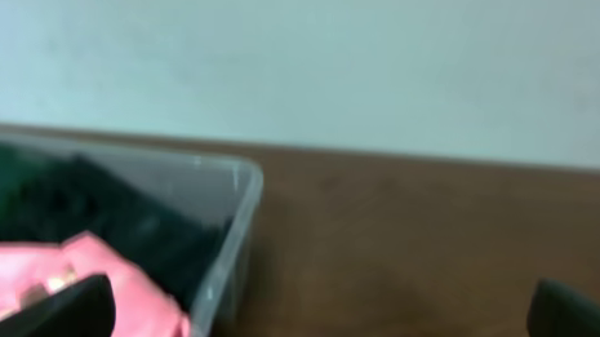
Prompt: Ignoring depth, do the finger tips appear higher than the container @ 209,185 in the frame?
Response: No.

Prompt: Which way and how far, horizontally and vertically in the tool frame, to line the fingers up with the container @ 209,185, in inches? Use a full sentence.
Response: In the gripper frame, pointing the fingers straight at the container @ 209,185 calls for a shift of 4.5 inches left and 5.1 inches down.

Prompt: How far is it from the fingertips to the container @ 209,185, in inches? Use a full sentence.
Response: From the end effector fingertips to the container @ 209,185 it is 13.6 inches.

